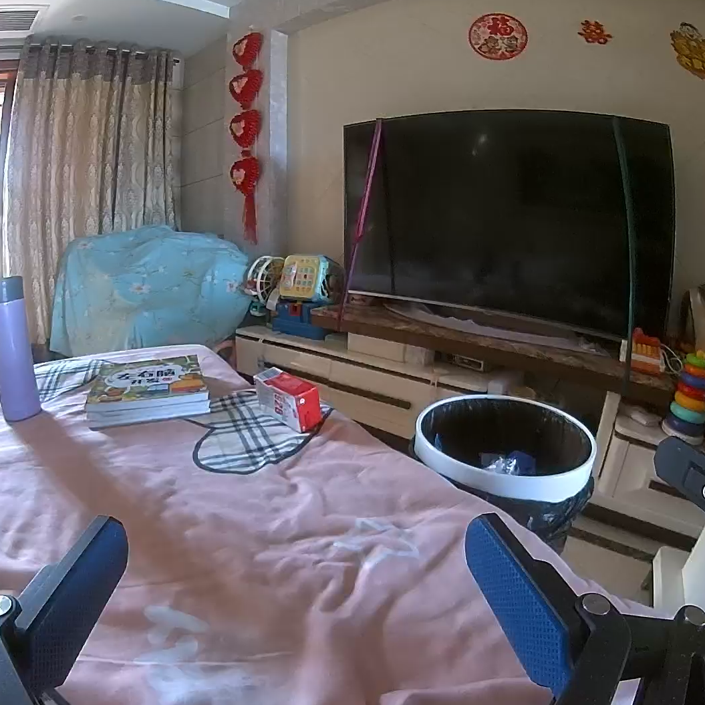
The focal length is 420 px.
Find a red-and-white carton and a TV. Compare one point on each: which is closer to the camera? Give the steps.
Red-and-white carton: pixel (289, 398), depth ~ 45.2 cm
TV: pixel (508, 223), depth ~ 111.5 cm
Comparison: 45.2 < 111.5
Closer to the camera: red-and-white carton
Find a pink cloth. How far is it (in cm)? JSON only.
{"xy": [224, 544], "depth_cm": 28.3}
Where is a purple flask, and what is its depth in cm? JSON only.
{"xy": [9, 350], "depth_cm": 45.9}
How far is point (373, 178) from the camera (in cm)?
136.2
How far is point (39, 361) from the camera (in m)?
2.028
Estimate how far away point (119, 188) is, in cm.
212.7
